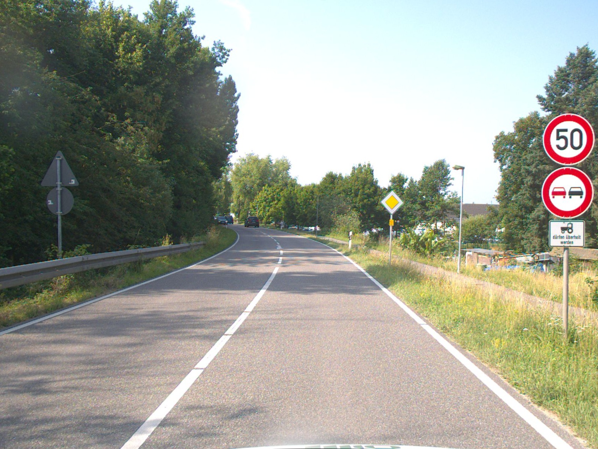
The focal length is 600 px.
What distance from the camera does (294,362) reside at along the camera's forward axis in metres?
7.12

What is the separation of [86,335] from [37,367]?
1753 mm

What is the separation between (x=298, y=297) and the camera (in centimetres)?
1335

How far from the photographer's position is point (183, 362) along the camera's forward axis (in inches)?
274

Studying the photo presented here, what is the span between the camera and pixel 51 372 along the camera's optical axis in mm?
6487

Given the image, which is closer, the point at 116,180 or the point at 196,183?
the point at 116,180

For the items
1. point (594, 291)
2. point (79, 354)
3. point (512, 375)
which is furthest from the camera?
point (594, 291)

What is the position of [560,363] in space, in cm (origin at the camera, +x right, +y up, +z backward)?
(286, -145, -653)

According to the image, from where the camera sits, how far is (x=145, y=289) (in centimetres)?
1465

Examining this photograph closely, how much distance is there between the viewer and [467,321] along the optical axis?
892cm

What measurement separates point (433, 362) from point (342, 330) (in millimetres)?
2291

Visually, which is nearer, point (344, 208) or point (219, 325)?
point (219, 325)

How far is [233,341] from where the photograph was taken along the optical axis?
8.25 meters

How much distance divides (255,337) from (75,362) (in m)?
2.45

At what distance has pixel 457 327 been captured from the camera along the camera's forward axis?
9.00m

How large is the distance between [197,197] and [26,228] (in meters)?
28.9

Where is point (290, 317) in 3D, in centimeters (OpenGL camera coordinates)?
(-14, -153, -1040)

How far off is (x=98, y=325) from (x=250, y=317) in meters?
2.44

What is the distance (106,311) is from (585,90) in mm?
59535

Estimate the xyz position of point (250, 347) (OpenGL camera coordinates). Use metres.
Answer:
(-0.64, -1.53, -7.94)

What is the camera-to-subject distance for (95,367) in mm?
6700

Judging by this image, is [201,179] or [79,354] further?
[201,179]

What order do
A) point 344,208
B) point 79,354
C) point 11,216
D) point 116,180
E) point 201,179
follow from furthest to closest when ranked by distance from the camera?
1. point 344,208
2. point 201,179
3. point 116,180
4. point 11,216
5. point 79,354
